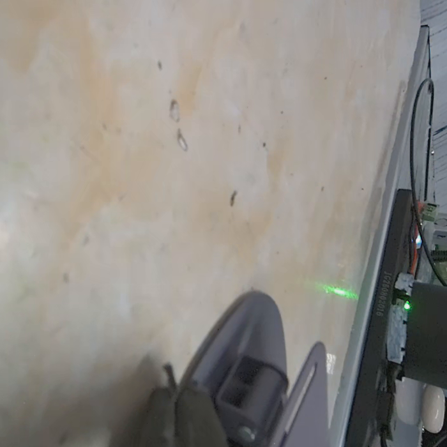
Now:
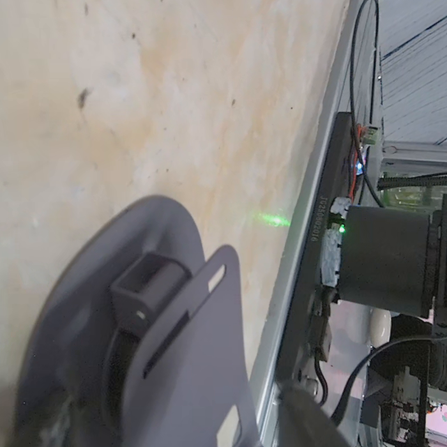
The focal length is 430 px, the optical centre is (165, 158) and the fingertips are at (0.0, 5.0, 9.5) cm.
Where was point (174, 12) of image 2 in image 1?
[288, 121]
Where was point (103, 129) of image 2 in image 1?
[242, 221]
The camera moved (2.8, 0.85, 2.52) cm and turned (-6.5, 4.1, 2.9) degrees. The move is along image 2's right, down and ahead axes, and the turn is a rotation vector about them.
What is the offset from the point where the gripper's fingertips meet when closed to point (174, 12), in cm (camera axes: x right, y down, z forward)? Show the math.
In image 1: (288, 121)
Lens distortion: small
With the camera's turn undone = (288, 121) rotated by (6.5, -4.1, -2.9) degrees = (254, 67)
Parallax in x = 254 − 174 = 80 px
Pixels from centre = 254 − 165 = 89 px
Depth = (focal length × move right − pixels from centre × move ahead) / parallax = (430 × 2.8 − 89 × 2.52) / 80 = (1204 − 224.28) / 80 = 979.72 / 80 = 12.2 cm
Right of the camera ≈ 0.2 cm
Down from the camera ≈ -3.9 cm
From the fingertips = (right, down, depth) − fingertips = (0.2, -3.9, 12.2) − (0.0, 5.0, 9.5) = (0.2, -8.9, 2.7) cm
Between the fingers? no
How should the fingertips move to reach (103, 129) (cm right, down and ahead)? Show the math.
In image 1: (242, 221)
Lens distortion: small
With the camera's turn undone = (242, 221) rotated by (6.5, -4.1, -2.9) degrees = (212, 168)
Parallax in x = 212 − 103 = 109 px
Pixels from centre = 212 − 165 = 47 px
Depth = (focal length × move right − pixels from centre × move ahead) / parallax = (430 × 2.8 − 47 × 2.52) / 109 = (1204 − 118.44) / 109 = 1085.56 / 109 = 10.0 cm
Right of the camera = (x − centre x) × depth / focal length = (103 − 165) × 10.0 / 430 = -1.4 cm
Down from the camera = (y − centre y) × depth / focal length = (129 − 158) × 10.0 / 430 = -0.7 cm
From the fingertips = (right, down, depth) − fingertips = (-1.4, -0.7, 10.0) − (0.0, 5.0, 9.5) = (-1.4, -5.7, 0.5) cm
Between the fingers? no
